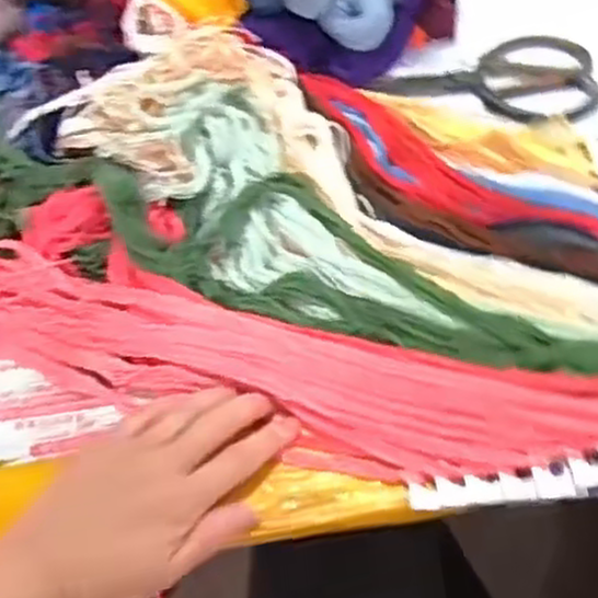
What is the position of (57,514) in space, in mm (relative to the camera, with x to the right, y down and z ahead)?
(-122, 109, 471)

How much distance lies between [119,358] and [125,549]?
0.407ft

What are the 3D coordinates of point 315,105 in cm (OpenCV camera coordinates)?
(1.2, -14.8, 62.8)

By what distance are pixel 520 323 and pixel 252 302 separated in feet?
0.577

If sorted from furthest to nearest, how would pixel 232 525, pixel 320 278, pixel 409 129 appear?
pixel 409 129, pixel 320 278, pixel 232 525

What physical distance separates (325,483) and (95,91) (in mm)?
307

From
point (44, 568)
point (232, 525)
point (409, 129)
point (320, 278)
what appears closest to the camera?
point (44, 568)

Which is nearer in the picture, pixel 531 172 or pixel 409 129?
pixel 531 172

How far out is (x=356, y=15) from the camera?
2.143ft

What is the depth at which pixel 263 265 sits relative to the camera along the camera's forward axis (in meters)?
0.577

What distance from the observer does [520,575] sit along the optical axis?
1.066m

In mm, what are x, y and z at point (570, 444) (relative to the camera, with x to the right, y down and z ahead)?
(157, 84, 480)

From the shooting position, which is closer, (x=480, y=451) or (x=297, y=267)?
(x=480, y=451)

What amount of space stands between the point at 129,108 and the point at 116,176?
0.159ft

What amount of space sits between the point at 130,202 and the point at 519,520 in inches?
28.73

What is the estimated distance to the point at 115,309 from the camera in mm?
580

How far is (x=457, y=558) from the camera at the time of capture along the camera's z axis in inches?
31.56

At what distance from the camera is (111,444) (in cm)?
49.6

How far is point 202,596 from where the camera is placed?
1.159 m

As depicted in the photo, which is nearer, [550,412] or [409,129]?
[550,412]

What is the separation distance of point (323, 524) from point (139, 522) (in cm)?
10.2

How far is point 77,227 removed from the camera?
1.938 feet

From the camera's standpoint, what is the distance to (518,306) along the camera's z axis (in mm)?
515
